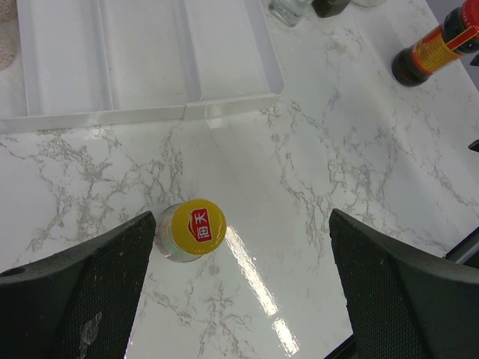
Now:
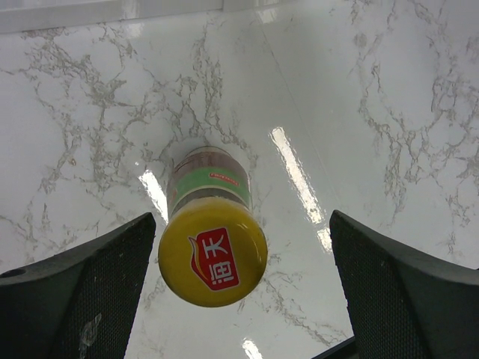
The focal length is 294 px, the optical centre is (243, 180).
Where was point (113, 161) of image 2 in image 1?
[95, 223]
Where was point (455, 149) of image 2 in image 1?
[352, 208]
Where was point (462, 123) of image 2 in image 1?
[352, 190]
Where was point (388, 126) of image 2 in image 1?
[302, 192]
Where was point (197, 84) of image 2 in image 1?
[165, 165]
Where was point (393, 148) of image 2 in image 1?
[308, 208]
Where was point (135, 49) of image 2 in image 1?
[120, 143]
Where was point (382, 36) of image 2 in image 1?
[289, 135]
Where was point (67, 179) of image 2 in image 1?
[54, 238]
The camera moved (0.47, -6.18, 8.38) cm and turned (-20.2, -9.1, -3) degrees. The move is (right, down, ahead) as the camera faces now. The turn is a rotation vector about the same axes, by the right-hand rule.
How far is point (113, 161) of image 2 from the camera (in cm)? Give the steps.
Match in image 1: (95, 223)
Lens distortion: small
With the camera's turn undone = (95, 223) rotated by (20.2, 9.1, 3) degrees = (149, 112)
Shift in y = 112 − 161 = -49 px
Pixels from centre = 112 − 180 = -68 px
Depth = (focal length × move down − pixels from centre × move ahead) / shift = (294 × (-6.18) − (-68) × 8.38) / (-49) = (-1816.92 − (-569.84)) / (-49) = -1247.08 / (-49) = 25.5 cm
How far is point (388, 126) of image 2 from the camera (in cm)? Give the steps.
Match in image 1: (302, 192)
Lens distortion: small
With the camera's turn undone = (302, 192) rotated by (20.2, 9.1, 3) degrees = (359, 88)
Shift in y = 88 − 126 = -38 px
Pixels from centre = 88 − 180 = -92 px
Depth = (focal length × move down − pixels from centre × move ahead) / shift = (294 × (-6.18) − (-92) × 8.38) / (-38) = (-1816.92 − (-770.96)) / (-38) = -1045.96 / (-38) = 27.5 cm
